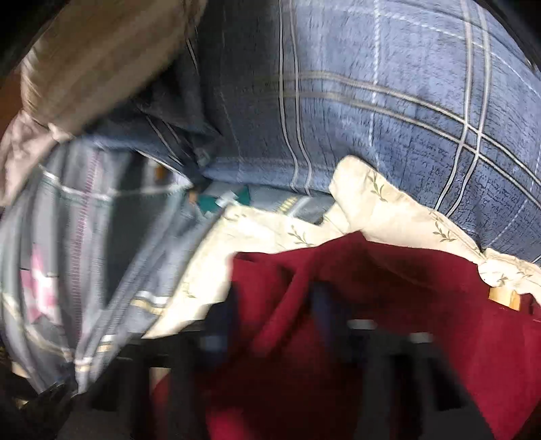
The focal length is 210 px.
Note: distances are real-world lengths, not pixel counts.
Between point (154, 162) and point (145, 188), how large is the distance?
3.1 cm

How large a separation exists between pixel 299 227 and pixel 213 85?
169 millimetres

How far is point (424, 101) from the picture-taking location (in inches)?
3.62

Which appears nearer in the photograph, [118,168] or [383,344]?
[383,344]

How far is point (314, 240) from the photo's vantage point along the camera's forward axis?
0.157 m

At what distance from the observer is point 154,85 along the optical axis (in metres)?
0.166

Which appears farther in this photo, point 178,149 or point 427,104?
point 178,149

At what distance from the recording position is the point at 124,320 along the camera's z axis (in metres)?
0.144

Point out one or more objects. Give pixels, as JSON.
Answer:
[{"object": "striped beige pillow", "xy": [84, 67]}, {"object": "red garment", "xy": [439, 304]}, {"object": "tan label", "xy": [503, 297]}]

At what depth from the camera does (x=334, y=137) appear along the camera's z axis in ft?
0.470

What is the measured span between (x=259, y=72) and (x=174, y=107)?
0.343 feet

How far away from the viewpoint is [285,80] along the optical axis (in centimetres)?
13.5

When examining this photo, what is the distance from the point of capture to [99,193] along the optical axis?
0.172 m

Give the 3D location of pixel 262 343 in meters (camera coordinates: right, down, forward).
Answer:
(-0.006, 0.060, 0.096)

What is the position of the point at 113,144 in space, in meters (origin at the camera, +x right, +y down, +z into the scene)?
(-0.181, -0.094, 0.166)

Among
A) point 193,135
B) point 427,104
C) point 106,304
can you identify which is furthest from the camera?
point 193,135

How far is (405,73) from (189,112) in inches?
8.12

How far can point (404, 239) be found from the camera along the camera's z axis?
0.447ft
